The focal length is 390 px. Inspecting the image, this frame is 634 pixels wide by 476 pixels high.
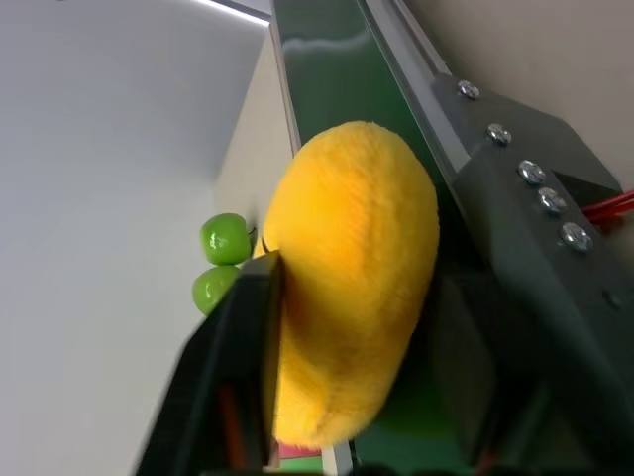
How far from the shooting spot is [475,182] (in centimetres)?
9.4

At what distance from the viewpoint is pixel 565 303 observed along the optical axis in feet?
0.256

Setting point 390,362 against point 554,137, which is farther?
point 554,137

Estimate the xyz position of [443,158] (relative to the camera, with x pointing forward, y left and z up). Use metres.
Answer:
(0.107, -0.035, 0.022)

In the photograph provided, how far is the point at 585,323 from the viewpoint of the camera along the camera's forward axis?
0.245 feet

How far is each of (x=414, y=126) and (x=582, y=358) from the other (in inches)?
3.14

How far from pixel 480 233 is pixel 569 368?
32mm

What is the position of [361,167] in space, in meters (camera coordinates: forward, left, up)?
(0.087, -0.010, 0.016)

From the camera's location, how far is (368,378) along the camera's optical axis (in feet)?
0.292

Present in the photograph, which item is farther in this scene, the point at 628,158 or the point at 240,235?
the point at 240,235

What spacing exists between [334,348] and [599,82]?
13.8 cm

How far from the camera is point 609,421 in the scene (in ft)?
0.206

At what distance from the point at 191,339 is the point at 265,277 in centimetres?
1.9

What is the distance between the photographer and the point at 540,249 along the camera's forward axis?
0.263 feet

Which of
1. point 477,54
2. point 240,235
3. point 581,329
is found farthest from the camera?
point 240,235

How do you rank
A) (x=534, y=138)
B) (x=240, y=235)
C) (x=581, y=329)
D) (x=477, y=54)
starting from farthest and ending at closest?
(x=240, y=235)
(x=477, y=54)
(x=534, y=138)
(x=581, y=329)

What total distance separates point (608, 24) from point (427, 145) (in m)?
0.091

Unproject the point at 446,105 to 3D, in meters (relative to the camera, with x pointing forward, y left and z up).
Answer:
(0.113, -0.038, 0.039)

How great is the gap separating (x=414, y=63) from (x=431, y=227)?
0.230ft

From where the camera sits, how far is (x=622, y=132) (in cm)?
13.0

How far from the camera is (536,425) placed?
0.069m

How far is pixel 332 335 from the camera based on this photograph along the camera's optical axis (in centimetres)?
8.6

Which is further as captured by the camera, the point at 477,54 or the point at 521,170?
the point at 477,54
